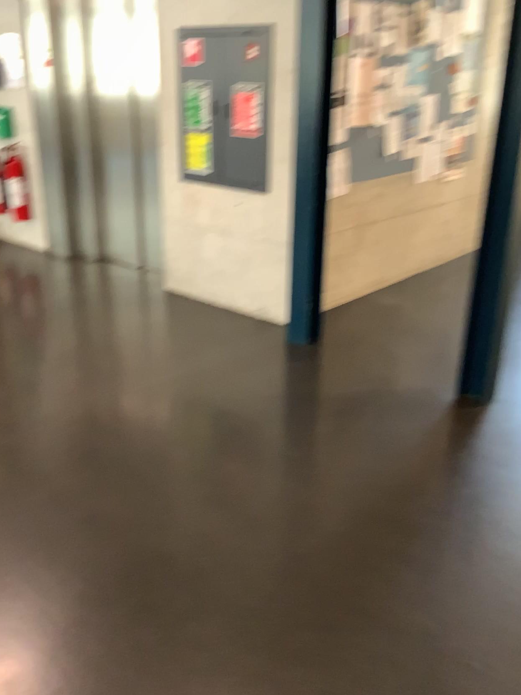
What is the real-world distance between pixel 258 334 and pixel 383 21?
2.19m

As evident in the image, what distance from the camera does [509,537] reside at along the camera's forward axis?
2.40 metres

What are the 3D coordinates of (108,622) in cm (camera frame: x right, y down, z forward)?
(-45, 81, 200)

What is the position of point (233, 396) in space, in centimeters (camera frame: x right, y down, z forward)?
(-14, 25, 339)

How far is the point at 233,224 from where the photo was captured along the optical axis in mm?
4484

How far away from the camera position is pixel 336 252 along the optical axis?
4.56 m

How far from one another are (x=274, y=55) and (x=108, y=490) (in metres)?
2.68

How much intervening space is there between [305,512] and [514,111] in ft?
6.53

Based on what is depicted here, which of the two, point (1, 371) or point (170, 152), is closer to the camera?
point (1, 371)

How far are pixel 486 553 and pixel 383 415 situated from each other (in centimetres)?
100

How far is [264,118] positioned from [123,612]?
301 centimetres

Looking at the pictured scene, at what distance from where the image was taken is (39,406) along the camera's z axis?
3.26m

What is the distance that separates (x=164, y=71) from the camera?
456 centimetres

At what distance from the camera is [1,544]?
231 cm

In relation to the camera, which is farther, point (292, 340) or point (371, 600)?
point (292, 340)

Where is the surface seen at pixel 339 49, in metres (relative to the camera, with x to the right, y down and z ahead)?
(0.48, -1.80, 4.01)

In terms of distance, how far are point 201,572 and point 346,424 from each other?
116cm

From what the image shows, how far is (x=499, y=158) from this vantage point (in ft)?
10.1

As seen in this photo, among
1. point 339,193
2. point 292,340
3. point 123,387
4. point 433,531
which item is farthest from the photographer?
point 339,193

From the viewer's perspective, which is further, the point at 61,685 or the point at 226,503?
the point at 226,503

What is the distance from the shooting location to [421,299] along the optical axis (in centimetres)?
489

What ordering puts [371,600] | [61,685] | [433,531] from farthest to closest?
[433,531], [371,600], [61,685]

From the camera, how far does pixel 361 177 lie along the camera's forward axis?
4570mm
